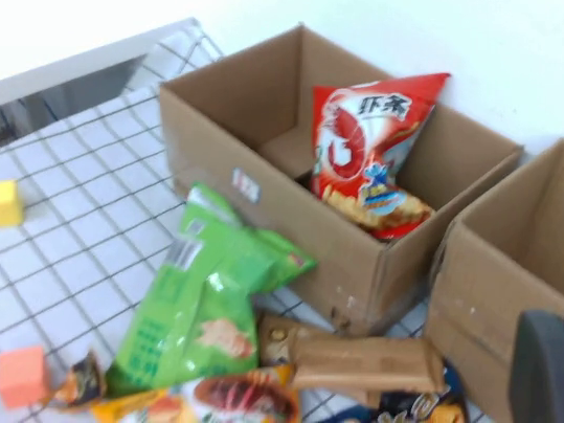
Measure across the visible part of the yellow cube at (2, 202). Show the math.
Actual span ≈ 5.0 cm
Endpoints: (2, 180), (2, 227)
Span in the image = 227 - 180 = 47 px
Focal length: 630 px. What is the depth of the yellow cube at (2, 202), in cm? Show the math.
Distance = focal length · actual span / span in the image = 630 · 5.0 / 47 = 67.0 cm
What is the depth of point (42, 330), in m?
0.59
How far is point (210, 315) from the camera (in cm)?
51.5
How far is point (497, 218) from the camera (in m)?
0.55
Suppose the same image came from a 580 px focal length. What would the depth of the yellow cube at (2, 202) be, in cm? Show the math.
Distance = focal length · actual span / span in the image = 580 · 5.0 / 47 = 61.7 cm
